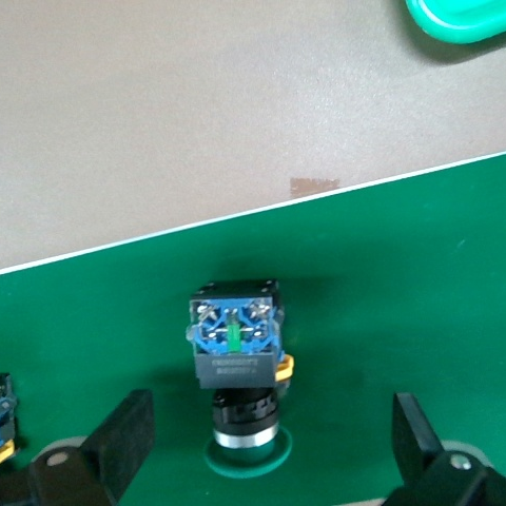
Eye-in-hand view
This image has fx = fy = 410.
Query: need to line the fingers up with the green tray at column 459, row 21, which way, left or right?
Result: Right.
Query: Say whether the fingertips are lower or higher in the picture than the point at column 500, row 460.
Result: Higher.
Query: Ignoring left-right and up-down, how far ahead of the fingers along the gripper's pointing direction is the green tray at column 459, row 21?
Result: Approx. 6.1 cm.
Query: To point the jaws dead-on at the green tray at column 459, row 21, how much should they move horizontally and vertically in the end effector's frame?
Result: Right by 9.0 cm, then up by 17.2 cm.
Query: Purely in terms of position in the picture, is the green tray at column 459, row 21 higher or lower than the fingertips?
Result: Higher.
